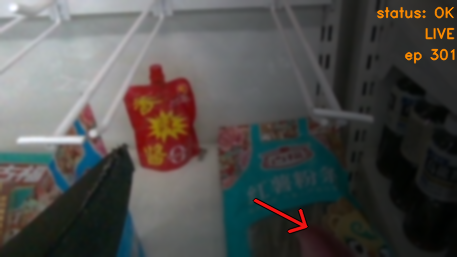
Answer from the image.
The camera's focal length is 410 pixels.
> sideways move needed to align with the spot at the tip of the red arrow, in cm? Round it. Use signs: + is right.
5
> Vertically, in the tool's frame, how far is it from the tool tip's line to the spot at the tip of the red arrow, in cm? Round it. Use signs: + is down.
32
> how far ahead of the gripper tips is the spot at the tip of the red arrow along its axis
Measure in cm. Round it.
24
